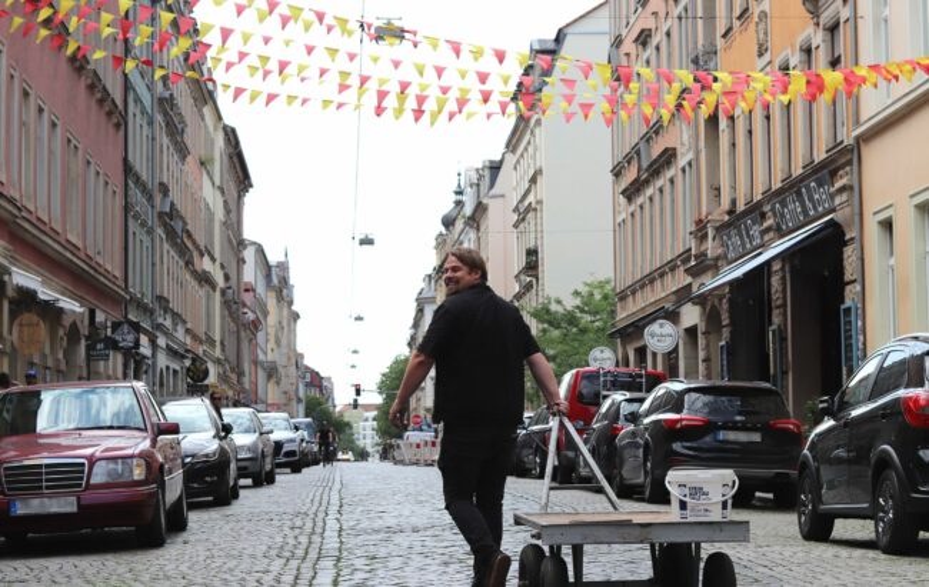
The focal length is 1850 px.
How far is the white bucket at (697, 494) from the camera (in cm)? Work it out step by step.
Edge pixels: (665, 486), (738, 486)
Actual size ≈ 36.5 cm
Size in the image = 738 − 665 = 73 px
Depth = focal length × actual size / size in the image = 1850 × 36.5 / 73 = 925.0 cm
